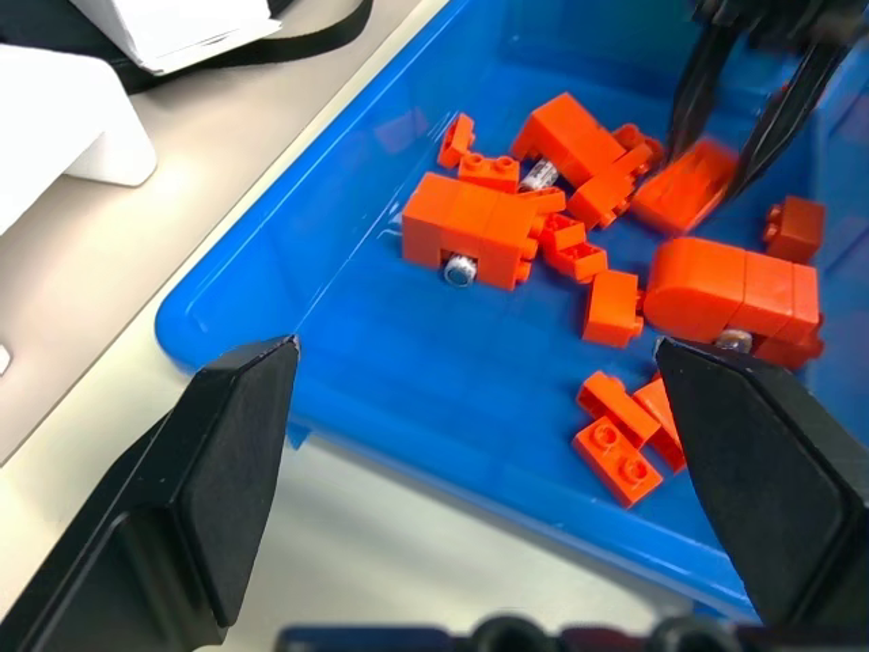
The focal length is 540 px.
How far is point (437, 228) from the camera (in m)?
0.23
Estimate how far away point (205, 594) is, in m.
0.07
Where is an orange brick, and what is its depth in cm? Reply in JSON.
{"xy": [602, 444], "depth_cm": 18.4}
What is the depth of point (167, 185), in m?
0.28
